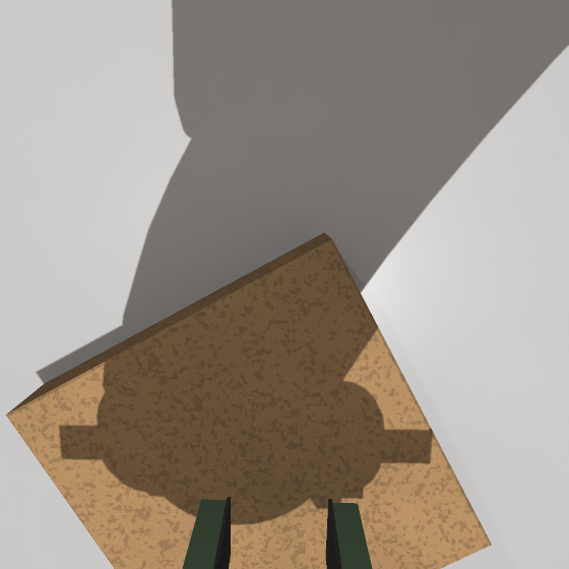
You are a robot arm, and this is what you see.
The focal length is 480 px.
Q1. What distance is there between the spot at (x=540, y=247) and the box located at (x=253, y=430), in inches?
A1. 4.6 in

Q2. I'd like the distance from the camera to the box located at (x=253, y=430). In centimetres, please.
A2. 14.9 cm

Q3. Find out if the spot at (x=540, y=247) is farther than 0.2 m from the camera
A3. no

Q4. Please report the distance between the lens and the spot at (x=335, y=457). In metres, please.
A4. 0.151 m

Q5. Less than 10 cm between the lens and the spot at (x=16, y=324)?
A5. no

